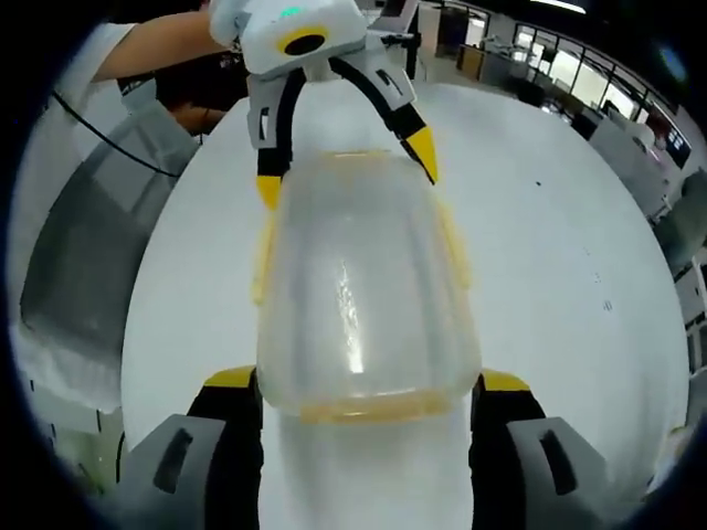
**Question:** Please tell me the depth of the point at x=473, y=117 as seen from the camera. (in centimeters) Leave out the unit.
**Answer:** 38.0

**Question:** How far does the point at x=466, y=149 lie from the point of view of this shot (centimeters)? Leave out the unit.
**Answer:** 30.4

**Question:** camera to the point at x=429, y=98 distance pls
(in centimeters) Leave out the unit.
**Answer:** 42.1

**Question:** From the point at x=429, y=98, how far is the point at x=262, y=102 (centimeters)? Leave out the unit.
**Answer:** 45.7

